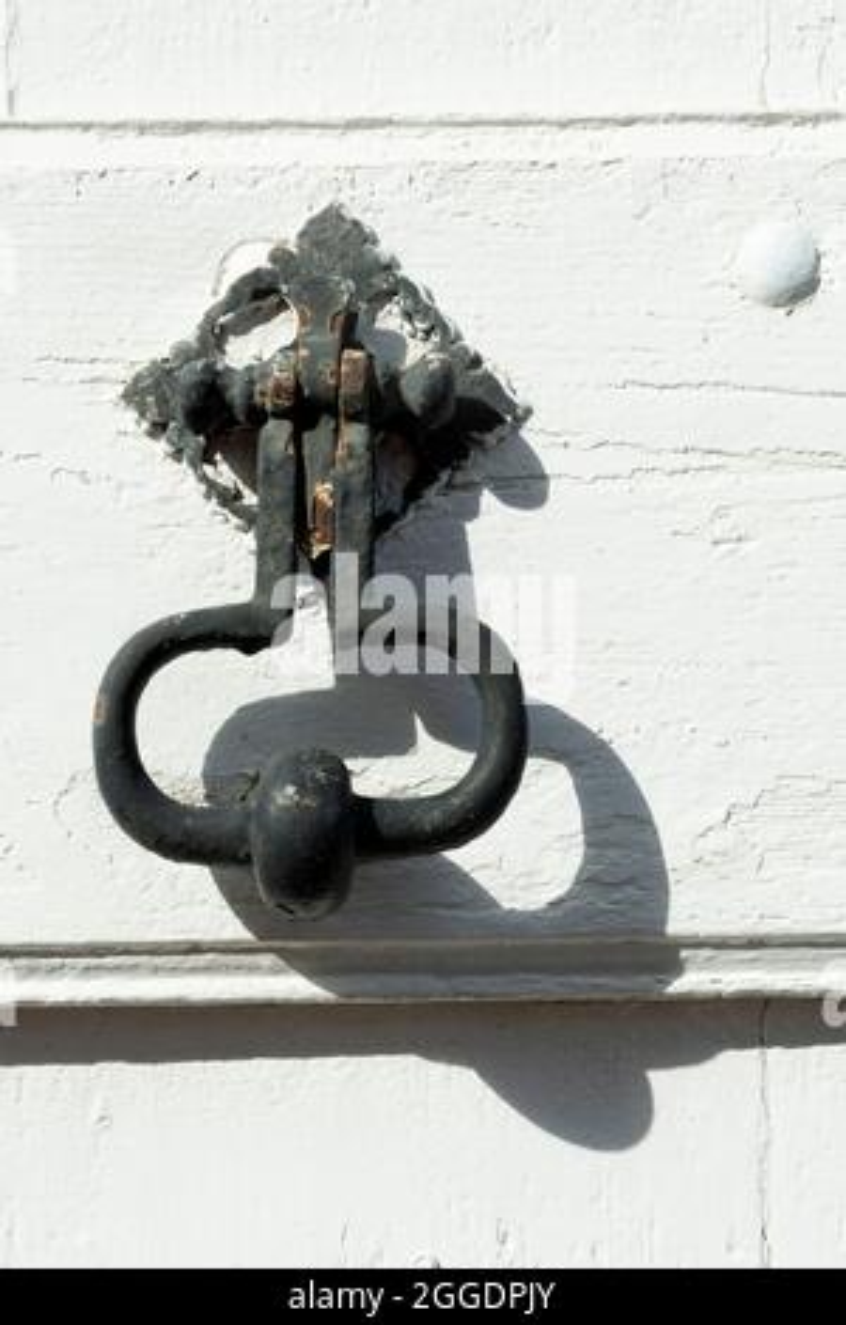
> The white round knob @ (779,263): how wide, in centimetres?
2.2 centimetres.
> How long is the knocker handle loop @ (308,525), measured along its longest visible side, in centimetres?
17.4 centimetres.
> The knocker handle loop @ (308,525): how wide, in centimetres?
9.2 centimetres.
> Please report the distance between the lens and the knocker handle loop @ (308,525). Report lengths in centimetres.
77.9 centimetres.
> What depth does the camera see the white round knob @ (779,263) at, in centimetres?
80.1 centimetres.
